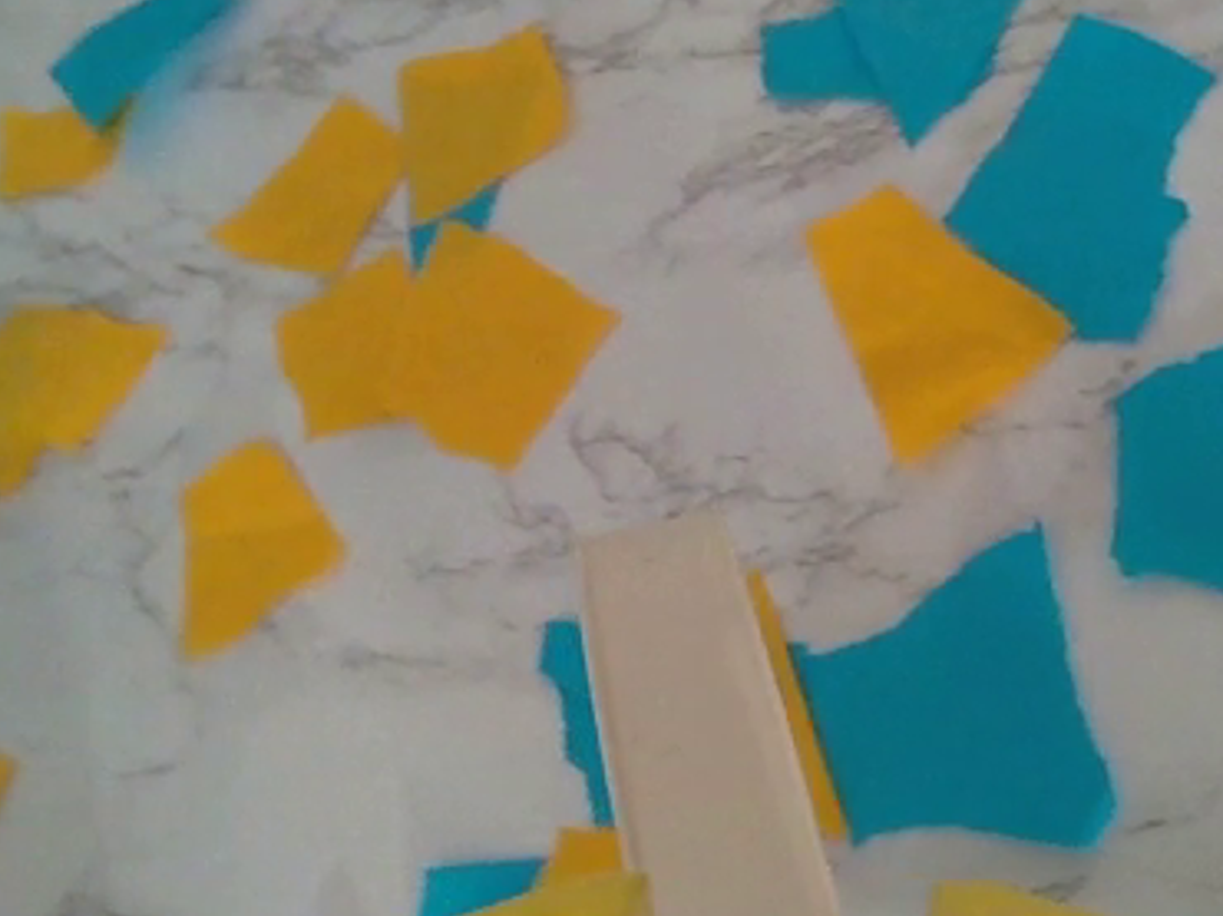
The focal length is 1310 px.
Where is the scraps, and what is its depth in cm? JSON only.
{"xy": [490, 338], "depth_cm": 37.2}
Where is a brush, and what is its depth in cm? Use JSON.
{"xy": [705, 762], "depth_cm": 15.7}
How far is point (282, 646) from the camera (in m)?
0.35
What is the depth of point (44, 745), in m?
0.36
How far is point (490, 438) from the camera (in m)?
0.36
